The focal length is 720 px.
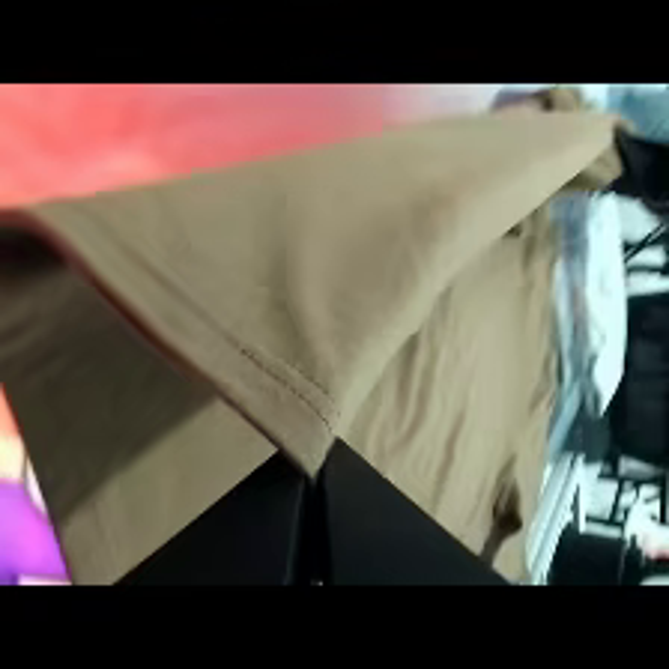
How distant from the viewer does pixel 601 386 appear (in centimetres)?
98.9

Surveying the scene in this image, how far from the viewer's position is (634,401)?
166.3cm

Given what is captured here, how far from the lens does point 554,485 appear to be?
830mm

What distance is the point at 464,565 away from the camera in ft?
0.38

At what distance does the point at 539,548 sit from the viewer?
771 mm

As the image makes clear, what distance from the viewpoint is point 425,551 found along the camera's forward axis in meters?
0.12

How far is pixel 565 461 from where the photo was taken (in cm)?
87.1

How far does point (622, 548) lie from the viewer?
777 millimetres

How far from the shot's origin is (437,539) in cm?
12.2
